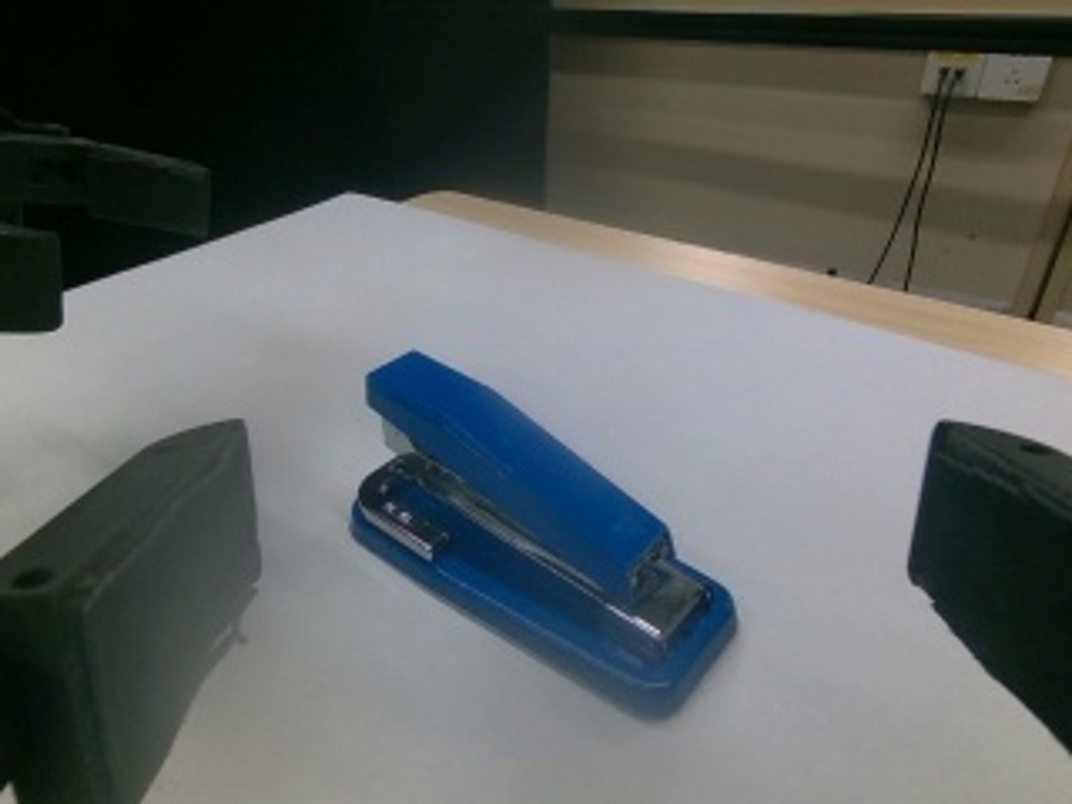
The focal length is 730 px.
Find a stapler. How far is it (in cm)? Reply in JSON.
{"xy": [487, 510], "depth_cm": 23.4}
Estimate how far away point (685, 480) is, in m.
0.279
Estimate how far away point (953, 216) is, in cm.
128.7
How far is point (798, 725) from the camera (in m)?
0.192
